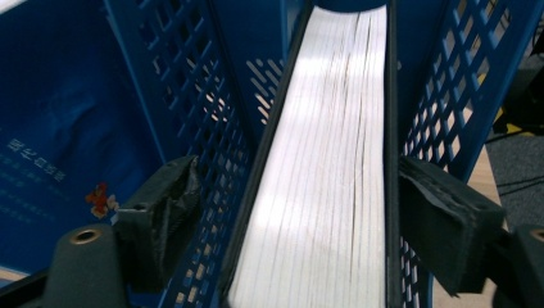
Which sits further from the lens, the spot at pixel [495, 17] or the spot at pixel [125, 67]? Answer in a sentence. As for the spot at pixel [125, 67] and the spot at pixel [495, 17], the farther away is the spot at pixel [125, 67].
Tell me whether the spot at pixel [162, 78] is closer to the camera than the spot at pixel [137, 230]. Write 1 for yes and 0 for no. 0
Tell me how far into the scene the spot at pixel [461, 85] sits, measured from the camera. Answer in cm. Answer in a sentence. In camera coordinates, the spot at pixel [461, 85] has a depth of 15.0 cm.
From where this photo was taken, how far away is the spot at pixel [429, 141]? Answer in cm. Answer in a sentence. Measured from the camera, the spot at pixel [429, 141] is 18.7 cm away.
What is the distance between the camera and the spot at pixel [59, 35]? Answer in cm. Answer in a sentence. The camera sees the spot at pixel [59, 35] at a depth of 13.0 cm.
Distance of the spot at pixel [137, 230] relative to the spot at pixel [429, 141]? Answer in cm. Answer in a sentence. The direct distance between the spot at pixel [429, 141] and the spot at pixel [137, 230] works out to 18.5 cm.
